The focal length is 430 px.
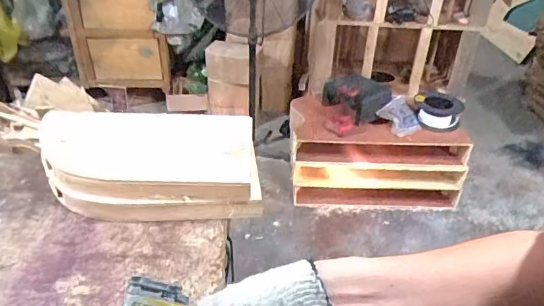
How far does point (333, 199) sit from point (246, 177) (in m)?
1.18

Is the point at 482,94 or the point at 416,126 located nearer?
the point at 416,126

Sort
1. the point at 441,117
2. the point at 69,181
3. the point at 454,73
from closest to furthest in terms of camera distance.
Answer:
the point at 69,181 < the point at 441,117 < the point at 454,73

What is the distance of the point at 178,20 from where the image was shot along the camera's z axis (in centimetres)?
247.1

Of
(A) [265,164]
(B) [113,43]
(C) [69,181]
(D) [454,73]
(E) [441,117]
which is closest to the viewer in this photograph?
(C) [69,181]

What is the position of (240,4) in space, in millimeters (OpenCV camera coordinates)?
(-165, -771, 2235)

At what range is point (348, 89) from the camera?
173.4cm

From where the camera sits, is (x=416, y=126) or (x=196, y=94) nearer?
(x=416, y=126)

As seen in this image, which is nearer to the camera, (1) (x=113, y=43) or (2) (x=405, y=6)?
(2) (x=405, y=6)

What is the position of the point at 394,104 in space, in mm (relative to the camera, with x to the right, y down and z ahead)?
(527, -210, 1856)

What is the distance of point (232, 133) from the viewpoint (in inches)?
38.58

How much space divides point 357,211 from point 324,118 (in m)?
0.45

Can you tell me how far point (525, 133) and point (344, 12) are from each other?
122.6 cm

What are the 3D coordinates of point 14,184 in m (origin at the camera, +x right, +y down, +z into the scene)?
(-0.563, 0.070, 0.941)

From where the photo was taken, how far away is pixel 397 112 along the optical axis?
6.096 feet

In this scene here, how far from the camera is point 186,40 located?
8.654 ft

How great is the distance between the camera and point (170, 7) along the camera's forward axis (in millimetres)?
2420

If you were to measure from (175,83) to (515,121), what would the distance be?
6.295 ft

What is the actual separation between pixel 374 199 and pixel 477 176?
1.824ft

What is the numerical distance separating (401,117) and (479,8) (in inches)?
22.05

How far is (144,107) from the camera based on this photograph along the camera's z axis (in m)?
2.83

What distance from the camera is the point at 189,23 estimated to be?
2488mm

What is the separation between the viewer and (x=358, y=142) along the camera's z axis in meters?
1.87
